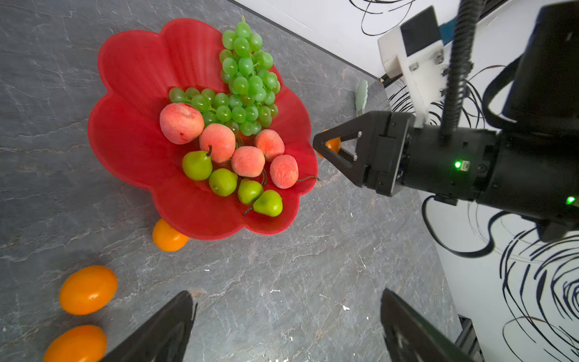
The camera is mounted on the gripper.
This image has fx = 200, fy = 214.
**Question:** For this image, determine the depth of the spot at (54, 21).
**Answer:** 0.206 m from the camera.

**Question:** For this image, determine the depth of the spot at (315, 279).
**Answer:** 0.304 m from the camera.

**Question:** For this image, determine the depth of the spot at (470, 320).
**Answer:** 0.560 m from the camera.

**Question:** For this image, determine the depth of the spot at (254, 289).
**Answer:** 0.247 m from the camera.

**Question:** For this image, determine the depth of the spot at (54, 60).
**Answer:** 0.197 m from the camera.

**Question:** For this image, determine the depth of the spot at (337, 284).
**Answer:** 0.325 m from the camera.

